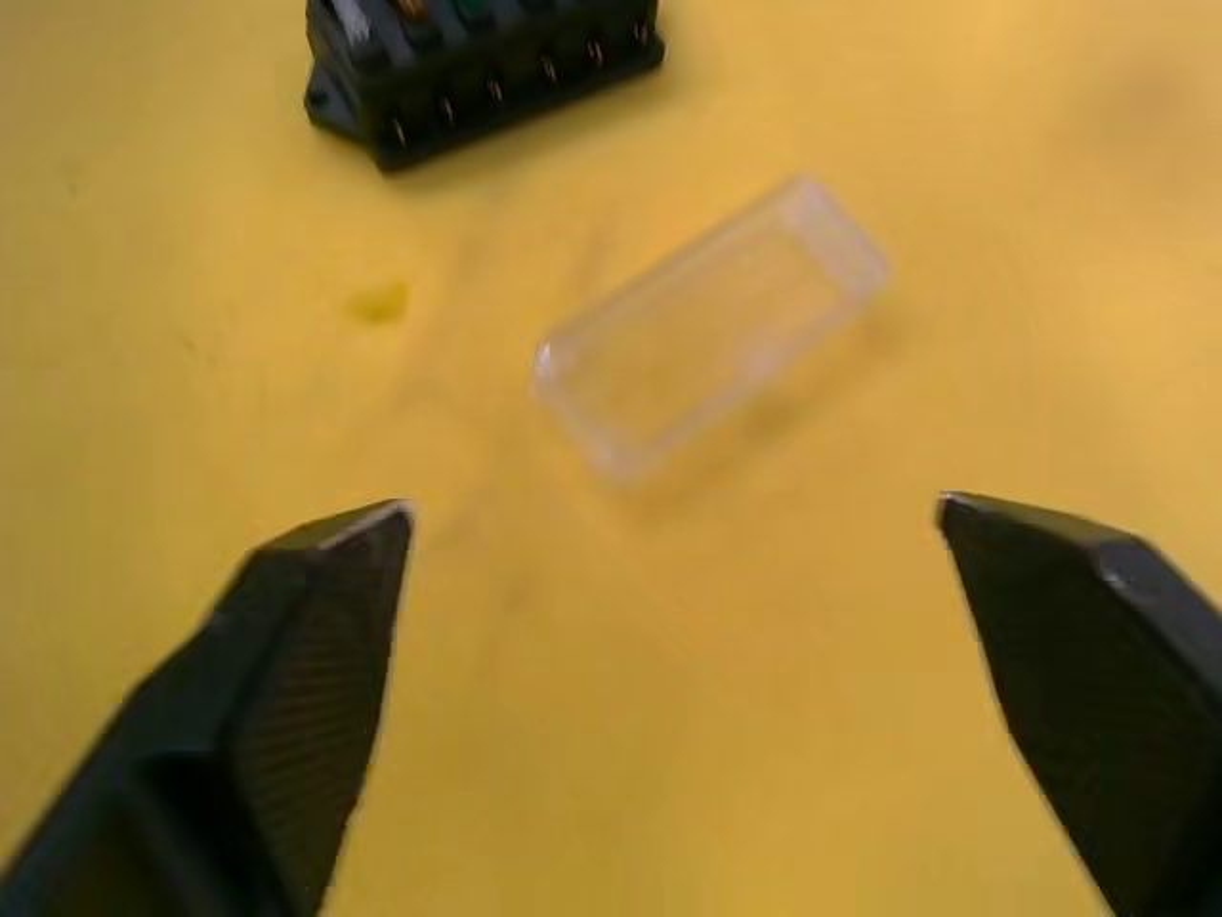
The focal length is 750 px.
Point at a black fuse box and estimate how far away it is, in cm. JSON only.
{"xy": [417, 77], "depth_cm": 18.8}
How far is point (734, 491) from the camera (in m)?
0.173
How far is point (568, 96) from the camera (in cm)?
21.1
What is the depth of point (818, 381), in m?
0.183
